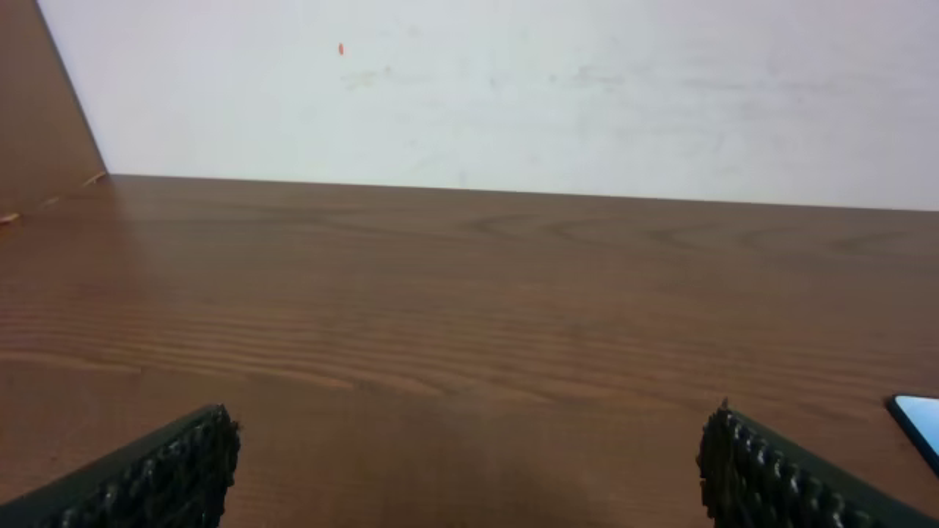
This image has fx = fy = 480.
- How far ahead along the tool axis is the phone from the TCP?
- 162 mm
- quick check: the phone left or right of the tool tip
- right
